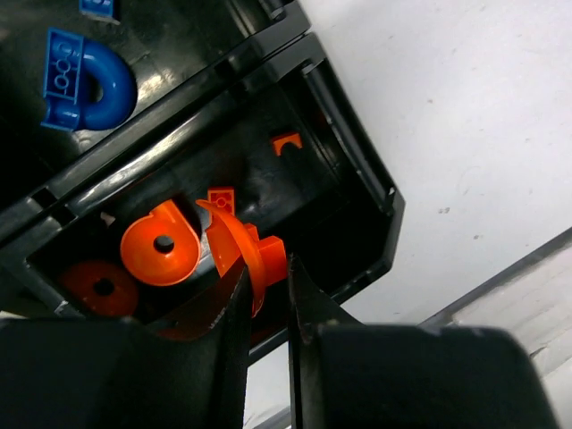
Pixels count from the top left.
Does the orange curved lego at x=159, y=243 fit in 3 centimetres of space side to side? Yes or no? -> no
